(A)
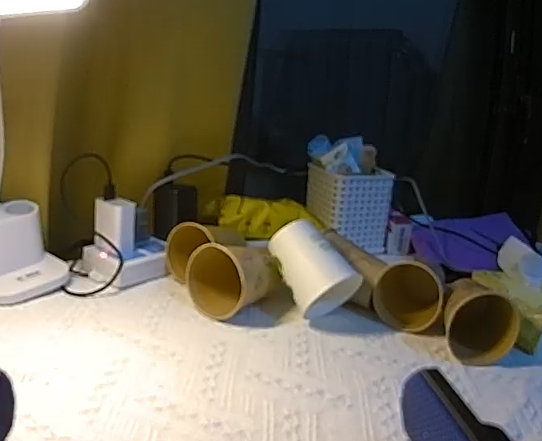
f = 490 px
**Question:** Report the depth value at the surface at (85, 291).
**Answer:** I'd estimate 484 millimetres.

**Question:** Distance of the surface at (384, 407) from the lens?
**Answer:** I'd say 357 millimetres.

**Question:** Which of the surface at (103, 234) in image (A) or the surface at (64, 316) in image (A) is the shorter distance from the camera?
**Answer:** The surface at (64, 316) in image (A) is nearer.

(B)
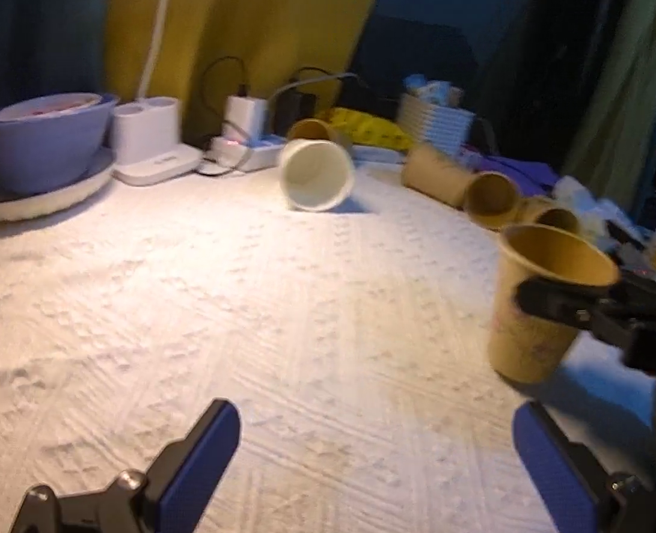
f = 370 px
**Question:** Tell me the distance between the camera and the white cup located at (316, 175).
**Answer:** The camera is 358 millimetres from the white cup located at (316, 175).

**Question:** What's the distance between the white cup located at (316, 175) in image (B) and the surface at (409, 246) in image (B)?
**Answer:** It's about 114 millimetres.

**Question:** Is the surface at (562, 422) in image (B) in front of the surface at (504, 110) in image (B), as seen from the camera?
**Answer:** Yes.

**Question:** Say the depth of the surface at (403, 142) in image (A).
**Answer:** 1160 millimetres, roughly.

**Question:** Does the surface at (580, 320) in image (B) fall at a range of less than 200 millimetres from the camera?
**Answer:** Yes.

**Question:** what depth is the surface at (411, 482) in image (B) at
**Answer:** It's 143 millimetres away.

